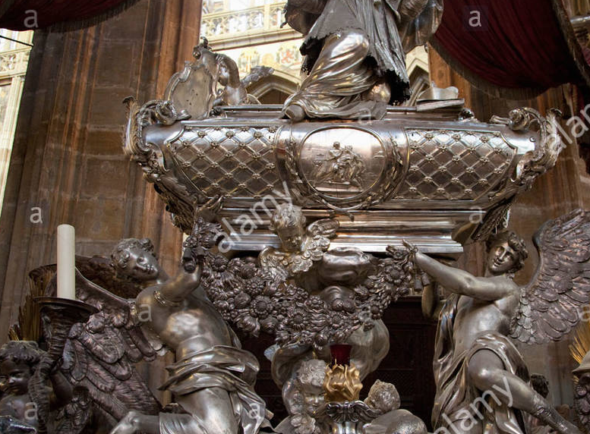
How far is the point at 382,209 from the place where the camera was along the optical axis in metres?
2.73

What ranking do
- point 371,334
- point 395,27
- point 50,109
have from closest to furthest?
1. point 371,334
2. point 395,27
3. point 50,109

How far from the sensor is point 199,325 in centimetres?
265

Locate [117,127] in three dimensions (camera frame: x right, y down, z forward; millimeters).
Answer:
(-1195, -600, 5155)

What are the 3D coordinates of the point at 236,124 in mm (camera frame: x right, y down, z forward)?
(-209, -333, 2728)

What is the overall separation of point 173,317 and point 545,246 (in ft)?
4.62

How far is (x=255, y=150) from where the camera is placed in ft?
8.82

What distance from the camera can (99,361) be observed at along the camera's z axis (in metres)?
2.66

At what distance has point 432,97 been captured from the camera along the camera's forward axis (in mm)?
3297

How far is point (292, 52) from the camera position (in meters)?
15.8

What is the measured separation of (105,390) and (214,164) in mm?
887

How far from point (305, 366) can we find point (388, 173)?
2.46 feet

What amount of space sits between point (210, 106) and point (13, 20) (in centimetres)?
153

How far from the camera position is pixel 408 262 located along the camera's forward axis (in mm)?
2542

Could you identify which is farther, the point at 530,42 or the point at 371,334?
the point at 530,42

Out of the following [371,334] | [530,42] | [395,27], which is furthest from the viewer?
[530,42]

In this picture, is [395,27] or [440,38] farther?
[440,38]

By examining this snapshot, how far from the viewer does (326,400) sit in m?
2.16

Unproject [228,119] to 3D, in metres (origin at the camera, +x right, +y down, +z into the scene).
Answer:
(-0.24, -0.36, 2.77)

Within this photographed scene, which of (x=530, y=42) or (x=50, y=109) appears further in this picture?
(x=50, y=109)

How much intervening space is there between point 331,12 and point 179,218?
1106 millimetres

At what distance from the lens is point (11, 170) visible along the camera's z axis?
5046mm

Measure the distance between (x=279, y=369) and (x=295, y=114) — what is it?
3.03 feet
